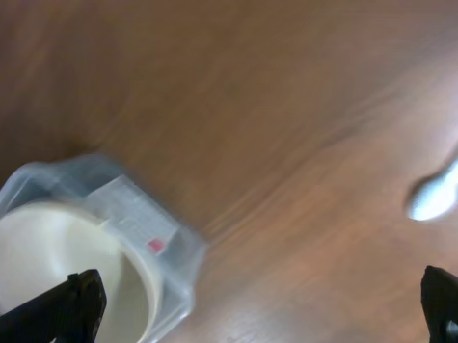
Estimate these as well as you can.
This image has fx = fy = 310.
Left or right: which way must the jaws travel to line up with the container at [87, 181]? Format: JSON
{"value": "left"}

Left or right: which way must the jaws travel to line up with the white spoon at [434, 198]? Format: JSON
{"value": "right"}

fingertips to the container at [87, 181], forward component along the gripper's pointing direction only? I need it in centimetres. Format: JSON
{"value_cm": 17.9}

